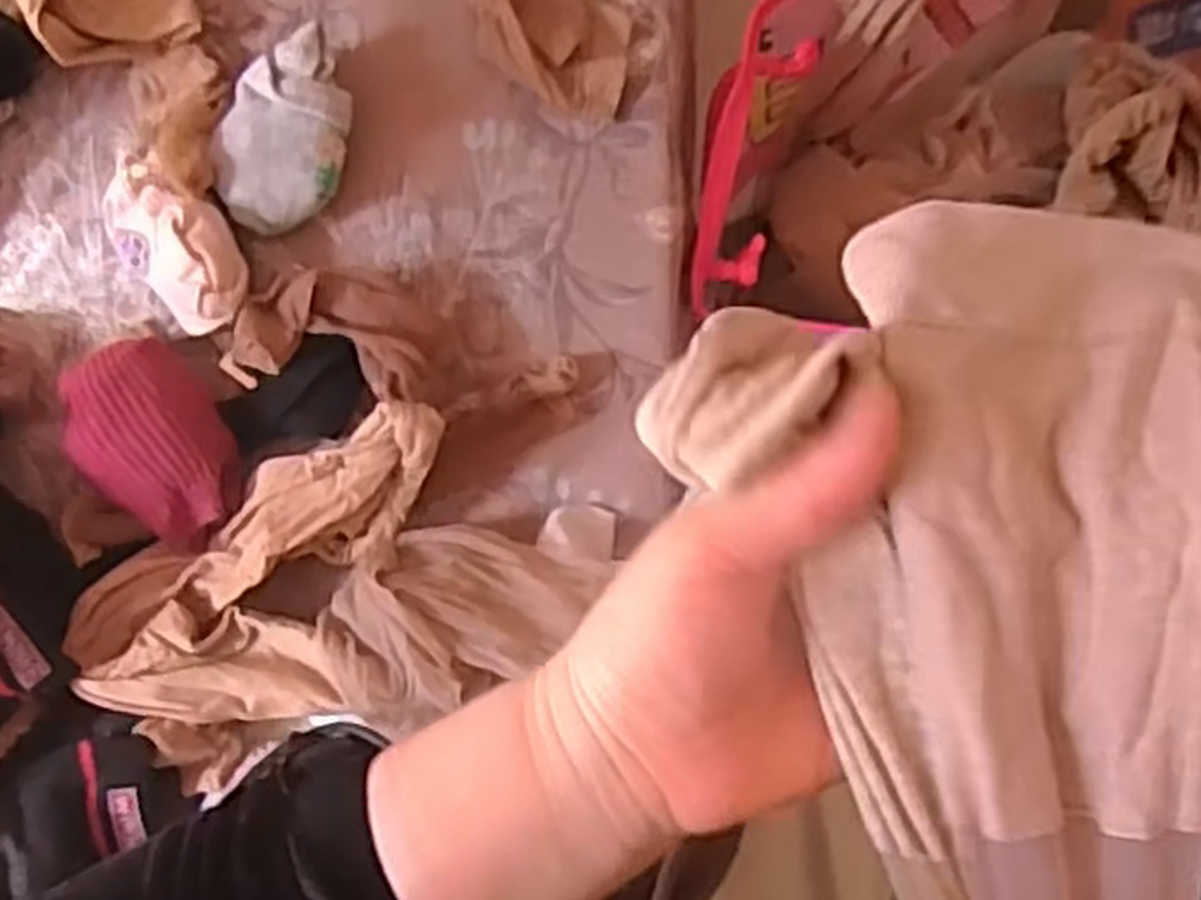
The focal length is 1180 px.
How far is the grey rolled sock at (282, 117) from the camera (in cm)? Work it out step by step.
Endpoints: (312, 21), (262, 236)
Physical size ≈ 9.7 cm
Size in the image = √((312 − 262)² + (236 − 21)²) = 221 px
Distance = focal length × physical size ÷ size in the image = 1180 × 9.7 ÷ 221 = 51.8 cm
